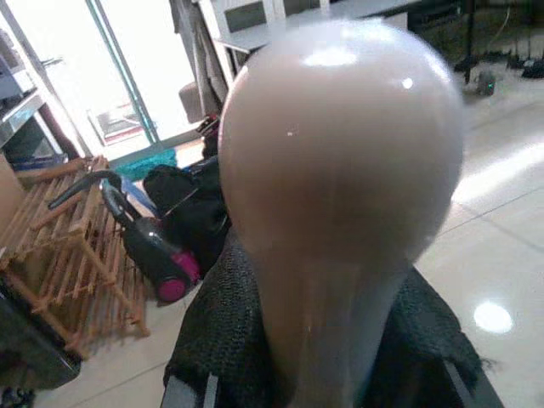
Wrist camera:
Q1. What's the camera depth reading for point x=121, y=270?
A: 2595 mm B: 1263 mm
A1. B

Q2. Depth of point x=89, y=352 from the viewer?
A: 1145 mm B: 2204 mm
A2. A

Q3. From the camera, how far is point x=147, y=238?
A: 1912 mm B: 1163 mm
A3. B

Q4. Is point x=90, y=366 or is point x=270, y=358 the farther one from the camera?
A: point x=270, y=358 B: point x=90, y=366
A4. B

Q5. Range to point x=136, y=298?
A: 1230 mm B: 217 mm C: 387 mm D: 690 mm
A5. A

Q6. Point x=145, y=212 is how far from the camera?
A: 727 mm B: 1238 mm C: 2109 mm D: 426 mm
A6. B

